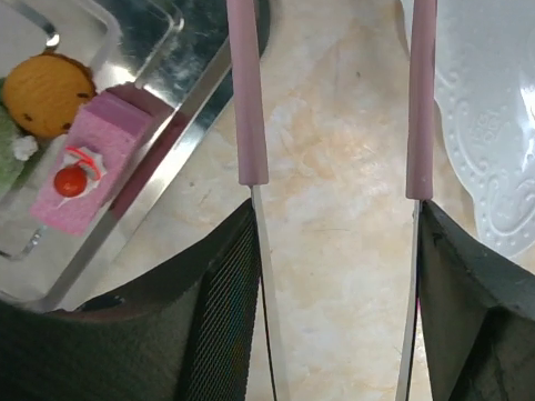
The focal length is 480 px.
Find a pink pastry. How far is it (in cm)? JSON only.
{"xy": [114, 127], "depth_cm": 22.1}
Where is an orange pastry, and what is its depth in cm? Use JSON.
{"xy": [49, 88], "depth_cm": 23.7}
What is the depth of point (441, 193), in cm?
27.9
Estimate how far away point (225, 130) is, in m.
0.260
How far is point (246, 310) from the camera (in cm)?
11.1
